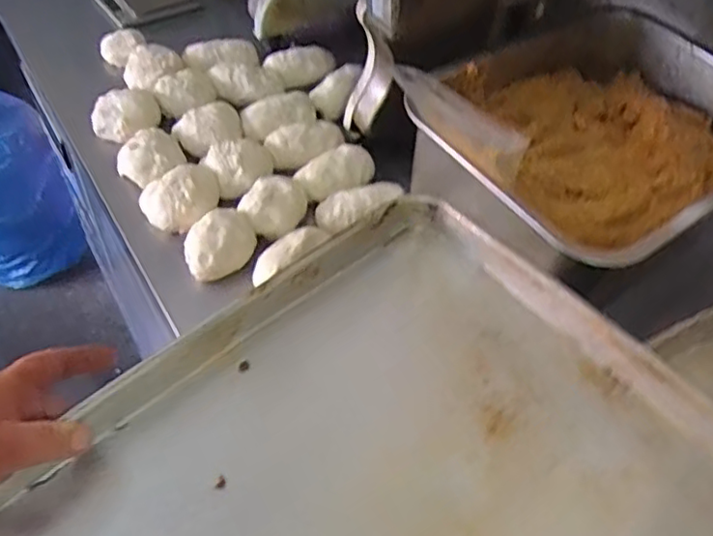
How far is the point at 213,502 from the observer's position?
37.4cm

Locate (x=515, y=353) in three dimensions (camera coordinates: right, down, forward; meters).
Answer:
(0.114, 0.061, 0.456)

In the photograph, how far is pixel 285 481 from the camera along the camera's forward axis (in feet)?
1.253

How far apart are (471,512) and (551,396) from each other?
0.104 meters

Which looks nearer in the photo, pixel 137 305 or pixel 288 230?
pixel 288 230

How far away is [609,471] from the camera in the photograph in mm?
407

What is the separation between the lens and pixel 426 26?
645 millimetres

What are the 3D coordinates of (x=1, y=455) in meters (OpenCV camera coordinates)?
(-0.191, 0.101, 0.343)

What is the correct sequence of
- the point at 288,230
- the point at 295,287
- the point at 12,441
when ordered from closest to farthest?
the point at 12,441
the point at 295,287
the point at 288,230

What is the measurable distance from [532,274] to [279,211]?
273mm

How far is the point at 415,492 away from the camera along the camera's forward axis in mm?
385

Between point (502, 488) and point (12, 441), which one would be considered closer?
point (12, 441)

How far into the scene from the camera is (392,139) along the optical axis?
74.9 centimetres

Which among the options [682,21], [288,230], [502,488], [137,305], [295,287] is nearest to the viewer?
[502,488]

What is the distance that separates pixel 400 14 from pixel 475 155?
0.186m

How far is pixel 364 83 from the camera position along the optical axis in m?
0.719

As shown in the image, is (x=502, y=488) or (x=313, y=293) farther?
(x=313, y=293)

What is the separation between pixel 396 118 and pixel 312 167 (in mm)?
115

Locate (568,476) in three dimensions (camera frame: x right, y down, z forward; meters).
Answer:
(0.133, 0.131, 0.400)

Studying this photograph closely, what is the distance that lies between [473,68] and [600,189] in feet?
0.577

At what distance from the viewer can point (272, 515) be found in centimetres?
37.1

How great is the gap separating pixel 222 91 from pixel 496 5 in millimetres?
333

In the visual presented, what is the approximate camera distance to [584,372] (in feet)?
1.467
